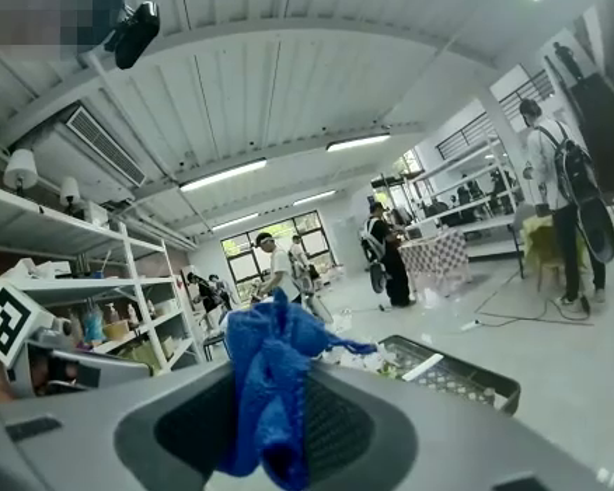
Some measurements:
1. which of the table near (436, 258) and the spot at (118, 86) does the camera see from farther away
The table near (436, 258)
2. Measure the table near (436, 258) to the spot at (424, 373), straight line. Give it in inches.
Approximately 93.4in
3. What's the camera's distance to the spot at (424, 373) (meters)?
Approximately 0.630m
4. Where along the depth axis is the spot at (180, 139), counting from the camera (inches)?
Approximately 80.0in
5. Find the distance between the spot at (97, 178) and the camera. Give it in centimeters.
Approximately 142.0cm
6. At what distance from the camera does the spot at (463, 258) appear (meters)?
Approximately 2.668m
